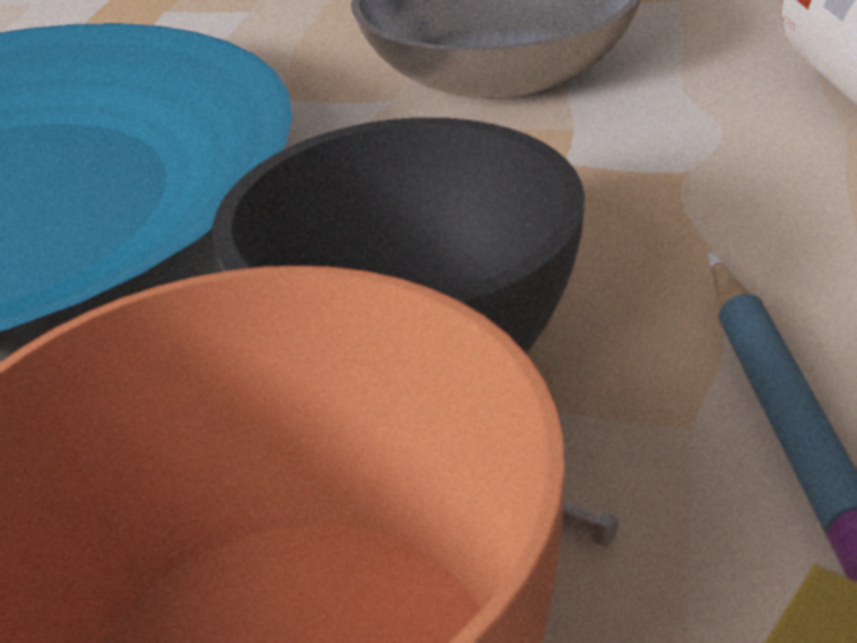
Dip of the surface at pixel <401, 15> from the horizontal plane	52 degrees
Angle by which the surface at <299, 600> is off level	0 degrees
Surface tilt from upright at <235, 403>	10 degrees
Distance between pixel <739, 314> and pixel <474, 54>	13.9 cm
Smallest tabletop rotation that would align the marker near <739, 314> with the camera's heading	1 degree
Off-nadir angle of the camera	53 degrees
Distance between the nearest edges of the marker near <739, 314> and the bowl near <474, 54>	10.0 cm
